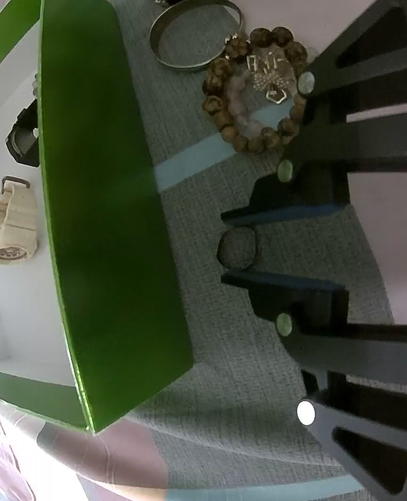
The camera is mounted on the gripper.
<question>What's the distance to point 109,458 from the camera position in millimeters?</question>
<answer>About 166 mm</answer>
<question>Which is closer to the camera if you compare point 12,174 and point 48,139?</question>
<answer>Point 48,139</answer>
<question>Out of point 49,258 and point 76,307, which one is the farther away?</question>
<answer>Point 49,258</answer>
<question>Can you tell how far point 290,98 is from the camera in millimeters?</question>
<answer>About 122 mm</answer>
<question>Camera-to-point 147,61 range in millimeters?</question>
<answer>About 157 mm</answer>
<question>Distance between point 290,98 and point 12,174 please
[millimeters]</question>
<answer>About 236 mm</answer>
